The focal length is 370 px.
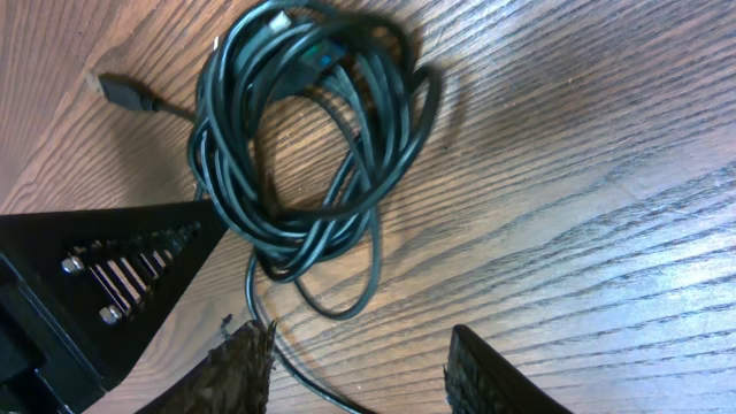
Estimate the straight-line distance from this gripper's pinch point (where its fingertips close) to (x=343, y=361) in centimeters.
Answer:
13.8

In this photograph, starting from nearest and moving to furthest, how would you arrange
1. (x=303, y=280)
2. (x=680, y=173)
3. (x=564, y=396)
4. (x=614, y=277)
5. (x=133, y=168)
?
(x=680, y=173) < (x=614, y=277) < (x=564, y=396) < (x=303, y=280) < (x=133, y=168)

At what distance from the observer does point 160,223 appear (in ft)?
0.514

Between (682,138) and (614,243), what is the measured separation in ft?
0.127

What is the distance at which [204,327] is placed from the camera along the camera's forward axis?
0.279 m

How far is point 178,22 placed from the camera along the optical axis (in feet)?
0.573

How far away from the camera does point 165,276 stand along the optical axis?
153 millimetres

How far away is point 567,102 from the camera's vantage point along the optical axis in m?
0.118

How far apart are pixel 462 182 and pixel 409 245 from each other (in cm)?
3.9

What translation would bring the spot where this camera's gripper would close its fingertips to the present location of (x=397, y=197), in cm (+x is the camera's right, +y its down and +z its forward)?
(1.4, -3.8, 6.4)

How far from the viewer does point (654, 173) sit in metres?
0.114

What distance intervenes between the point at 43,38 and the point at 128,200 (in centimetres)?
10.9

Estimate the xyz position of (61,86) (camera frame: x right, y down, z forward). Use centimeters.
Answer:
(-19.6, -7.6, 23.8)

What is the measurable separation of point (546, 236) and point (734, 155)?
56 millimetres

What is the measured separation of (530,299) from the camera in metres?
0.150

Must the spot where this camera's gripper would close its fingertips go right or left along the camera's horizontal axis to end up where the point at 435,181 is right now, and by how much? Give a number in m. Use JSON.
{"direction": "right", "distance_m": 0.028}

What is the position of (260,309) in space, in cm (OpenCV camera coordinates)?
(-6.6, 6.7, 23.7)

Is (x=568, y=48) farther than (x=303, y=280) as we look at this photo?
No

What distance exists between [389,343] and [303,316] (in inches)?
2.17

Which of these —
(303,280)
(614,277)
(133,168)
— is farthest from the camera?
(133,168)

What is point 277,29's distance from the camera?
5.63 inches

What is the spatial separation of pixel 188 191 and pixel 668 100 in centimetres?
22.6

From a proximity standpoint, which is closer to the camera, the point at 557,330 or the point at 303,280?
the point at 557,330

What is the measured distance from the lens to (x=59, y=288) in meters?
0.121

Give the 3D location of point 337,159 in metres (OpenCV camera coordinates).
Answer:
(-0.012, -0.020, 0.165)

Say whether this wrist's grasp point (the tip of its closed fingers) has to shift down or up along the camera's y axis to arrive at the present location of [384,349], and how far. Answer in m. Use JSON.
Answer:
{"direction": "down", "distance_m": 0.043}

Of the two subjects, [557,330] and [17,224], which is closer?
[17,224]
